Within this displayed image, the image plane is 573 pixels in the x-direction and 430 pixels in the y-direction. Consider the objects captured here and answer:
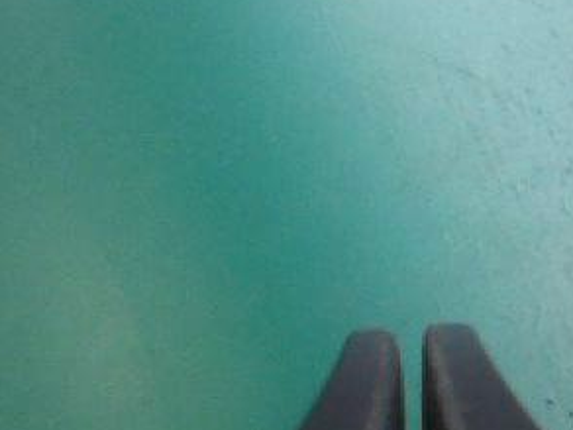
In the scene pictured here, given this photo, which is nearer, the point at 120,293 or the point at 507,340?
the point at 507,340

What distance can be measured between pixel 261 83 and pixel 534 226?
183 mm

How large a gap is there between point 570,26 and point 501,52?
39mm

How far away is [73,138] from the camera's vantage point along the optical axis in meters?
0.589

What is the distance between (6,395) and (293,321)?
0.157m

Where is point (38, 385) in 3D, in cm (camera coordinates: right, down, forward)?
(-12.6, 8.7, 52.9)

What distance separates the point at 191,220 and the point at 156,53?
0.119 metres

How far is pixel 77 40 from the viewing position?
62.1 cm

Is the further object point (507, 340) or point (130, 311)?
point (130, 311)

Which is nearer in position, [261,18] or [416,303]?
[416,303]

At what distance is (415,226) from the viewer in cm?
48.9

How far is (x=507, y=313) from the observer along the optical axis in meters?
0.455

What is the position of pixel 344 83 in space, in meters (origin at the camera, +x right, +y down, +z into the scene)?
(0.032, -0.074, 0.540)

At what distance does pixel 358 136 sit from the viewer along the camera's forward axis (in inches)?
20.57

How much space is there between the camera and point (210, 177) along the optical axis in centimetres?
54.5

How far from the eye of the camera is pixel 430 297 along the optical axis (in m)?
0.471

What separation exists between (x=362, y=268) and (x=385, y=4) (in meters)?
0.161

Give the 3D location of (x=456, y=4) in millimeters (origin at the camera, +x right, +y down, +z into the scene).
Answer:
(95, -119, 535)

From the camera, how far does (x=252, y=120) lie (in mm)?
551

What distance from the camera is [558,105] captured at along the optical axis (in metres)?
0.488

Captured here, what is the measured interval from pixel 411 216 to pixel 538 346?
0.094 metres
